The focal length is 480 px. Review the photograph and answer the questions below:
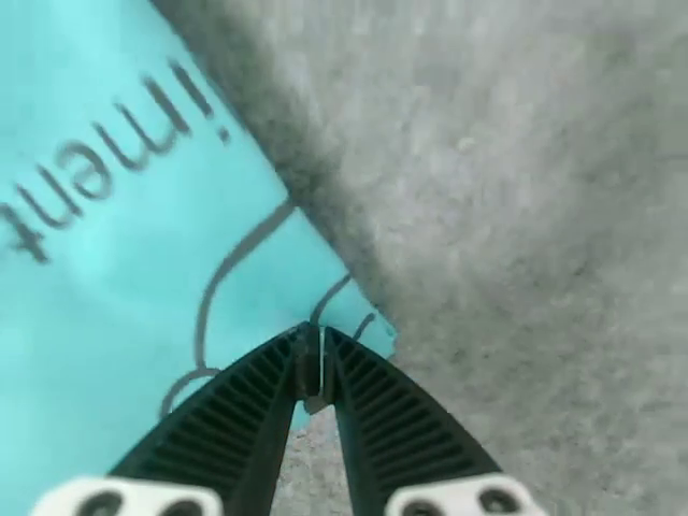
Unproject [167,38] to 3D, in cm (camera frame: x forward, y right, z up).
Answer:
(11.7, -4.5, 5.3)

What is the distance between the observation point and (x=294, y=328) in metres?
0.13

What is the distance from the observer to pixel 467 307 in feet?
0.48

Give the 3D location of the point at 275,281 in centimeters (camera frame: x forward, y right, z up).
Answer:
(13.3, -2.2, -0.6)

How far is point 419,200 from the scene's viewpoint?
13.7 centimetres

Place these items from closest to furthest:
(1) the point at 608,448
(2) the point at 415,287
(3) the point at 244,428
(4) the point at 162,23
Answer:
(3) the point at 244,428 < (4) the point at 162,23 < (2) the point at 415,287 < (1) the point at 608,448

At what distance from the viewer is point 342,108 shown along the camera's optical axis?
5.04 inches

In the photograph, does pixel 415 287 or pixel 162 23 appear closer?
pixel 162 23

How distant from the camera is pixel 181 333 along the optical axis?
0.442ft

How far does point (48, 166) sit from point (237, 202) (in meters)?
0.04

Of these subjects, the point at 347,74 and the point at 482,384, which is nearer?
the point at 347,74

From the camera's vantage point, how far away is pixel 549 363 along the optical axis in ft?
0.51

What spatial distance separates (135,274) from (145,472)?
0.205ft

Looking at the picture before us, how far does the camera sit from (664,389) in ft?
0.53

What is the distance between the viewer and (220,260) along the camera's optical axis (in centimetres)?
12.9

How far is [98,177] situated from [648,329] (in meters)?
0.17

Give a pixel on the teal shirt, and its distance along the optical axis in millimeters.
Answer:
[118,215], 123 millimeters

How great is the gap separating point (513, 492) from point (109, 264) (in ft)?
0.35
